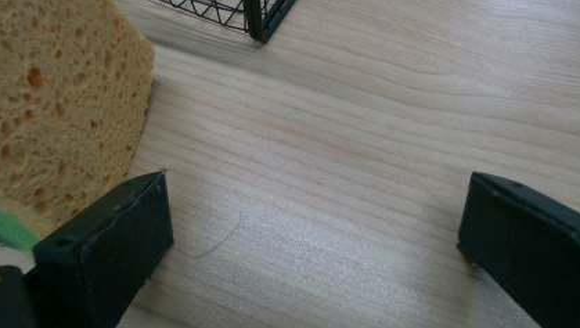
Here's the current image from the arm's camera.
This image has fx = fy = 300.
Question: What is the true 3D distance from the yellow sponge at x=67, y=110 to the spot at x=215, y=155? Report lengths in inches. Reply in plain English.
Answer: Straight-line distance, the yellow sponge at x=67, y=110 to the spot at x=215, y=155: 2 in.

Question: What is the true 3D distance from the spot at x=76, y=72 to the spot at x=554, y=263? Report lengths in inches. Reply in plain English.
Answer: Straight-line distance, the spot at x=76, y=72 to the spot at x=554, y=263: 5 in.

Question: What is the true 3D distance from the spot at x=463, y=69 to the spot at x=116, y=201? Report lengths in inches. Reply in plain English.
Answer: Straight-line distance, the spot at x=463, y=69 to the spot at x=116, y=201: 5 in.

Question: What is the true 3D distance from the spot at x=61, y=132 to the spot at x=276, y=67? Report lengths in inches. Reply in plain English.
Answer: Straight-line distance, the spot at x=61, y=132 to the spot at x=276, y=67: 3 in.

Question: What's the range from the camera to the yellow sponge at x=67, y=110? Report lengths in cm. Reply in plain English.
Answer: The yellow sponge at x=67, y=110 lies at roughly 7 cm from the camera.

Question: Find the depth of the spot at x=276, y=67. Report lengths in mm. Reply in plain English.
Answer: Looking through the camera, the spot at x=276, y=67 is about 128 mm away.

